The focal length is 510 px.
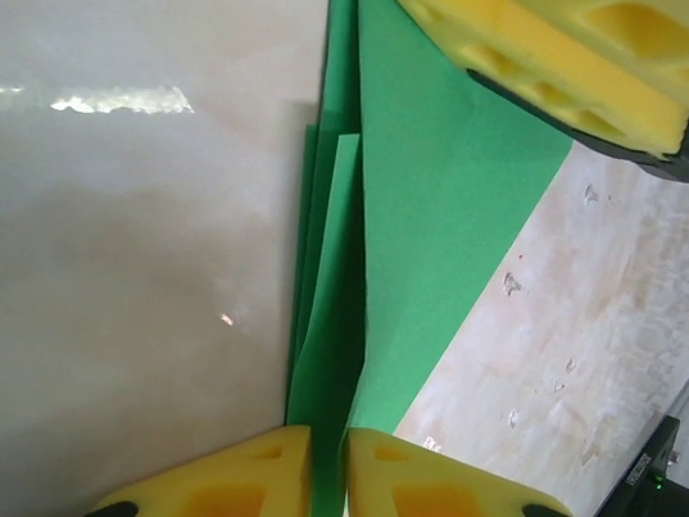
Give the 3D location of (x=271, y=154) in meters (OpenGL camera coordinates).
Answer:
(-0.011, 0.015, -0.073)

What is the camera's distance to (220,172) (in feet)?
0.222

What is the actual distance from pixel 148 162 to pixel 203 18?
0.73 inches

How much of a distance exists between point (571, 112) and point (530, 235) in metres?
0.070

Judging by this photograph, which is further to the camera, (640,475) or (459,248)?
(640,475)

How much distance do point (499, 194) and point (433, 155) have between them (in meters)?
0.030

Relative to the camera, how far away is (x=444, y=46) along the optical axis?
0.283 ft

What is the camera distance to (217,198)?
0.068 m

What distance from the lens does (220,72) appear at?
6.4cm

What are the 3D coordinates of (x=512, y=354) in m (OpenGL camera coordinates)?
(0.052, -0.030, -0.156)

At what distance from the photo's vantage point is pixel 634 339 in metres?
0.273

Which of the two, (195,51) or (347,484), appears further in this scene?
(347,484)

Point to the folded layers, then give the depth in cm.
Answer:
(336,289), 8.7 cm

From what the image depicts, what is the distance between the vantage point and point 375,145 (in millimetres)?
84

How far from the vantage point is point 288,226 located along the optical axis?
0.079 metres

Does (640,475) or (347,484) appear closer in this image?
(347,484)

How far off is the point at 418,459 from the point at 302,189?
1.77 inches

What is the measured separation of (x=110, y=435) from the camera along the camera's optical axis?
0.214 feet
